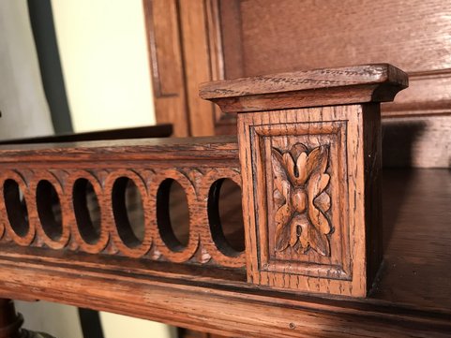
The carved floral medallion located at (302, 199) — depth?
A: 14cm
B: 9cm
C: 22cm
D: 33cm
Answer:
D: 33cm
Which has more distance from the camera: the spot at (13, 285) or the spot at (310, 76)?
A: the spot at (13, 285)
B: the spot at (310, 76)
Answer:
A: the spot at (13, 285)
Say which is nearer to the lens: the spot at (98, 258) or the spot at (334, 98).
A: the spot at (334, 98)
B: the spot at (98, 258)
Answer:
A: the spot at (334, 98)
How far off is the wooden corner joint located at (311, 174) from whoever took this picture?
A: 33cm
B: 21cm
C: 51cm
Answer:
A: 33cm
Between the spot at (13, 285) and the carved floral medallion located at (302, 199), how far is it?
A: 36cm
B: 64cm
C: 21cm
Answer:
C: 21cm
